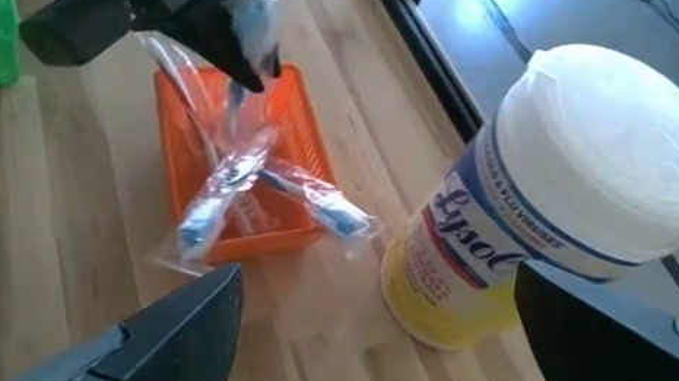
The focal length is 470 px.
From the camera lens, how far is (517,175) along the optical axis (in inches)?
8.22

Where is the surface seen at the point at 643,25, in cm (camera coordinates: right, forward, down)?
(163.4, 250.6, -88.7)

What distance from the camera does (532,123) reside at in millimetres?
202

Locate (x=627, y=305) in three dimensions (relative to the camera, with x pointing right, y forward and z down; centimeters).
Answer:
(4.9, 7.8, 2.0)

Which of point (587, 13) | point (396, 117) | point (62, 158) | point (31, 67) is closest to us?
point (62, 158)

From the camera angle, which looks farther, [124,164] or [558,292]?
[124,164]

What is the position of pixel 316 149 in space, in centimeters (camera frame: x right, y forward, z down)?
(-1.7, 35.4, -3.0)

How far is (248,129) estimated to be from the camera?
0.364 m

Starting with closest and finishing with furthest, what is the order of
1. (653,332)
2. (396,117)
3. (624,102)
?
(653,332) < (624,102) < (396,117)

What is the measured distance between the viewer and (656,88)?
22.2 centimetres

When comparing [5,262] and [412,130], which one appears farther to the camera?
[412,130]

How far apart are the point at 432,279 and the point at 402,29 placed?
343mm

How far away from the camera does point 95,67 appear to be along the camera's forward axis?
405 millimetres

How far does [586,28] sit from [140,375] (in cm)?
274.7

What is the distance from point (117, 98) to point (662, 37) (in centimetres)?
293.2

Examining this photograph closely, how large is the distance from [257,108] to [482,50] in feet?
6.165

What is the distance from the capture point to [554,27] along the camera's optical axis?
2.286 m

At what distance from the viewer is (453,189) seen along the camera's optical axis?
0.259m

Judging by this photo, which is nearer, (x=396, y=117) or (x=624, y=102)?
(x=624, y=102)

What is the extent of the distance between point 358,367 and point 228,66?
0.218m

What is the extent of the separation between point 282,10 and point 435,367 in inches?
15.14

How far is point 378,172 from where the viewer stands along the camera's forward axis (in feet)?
1.398

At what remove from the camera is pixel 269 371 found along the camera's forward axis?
314mm
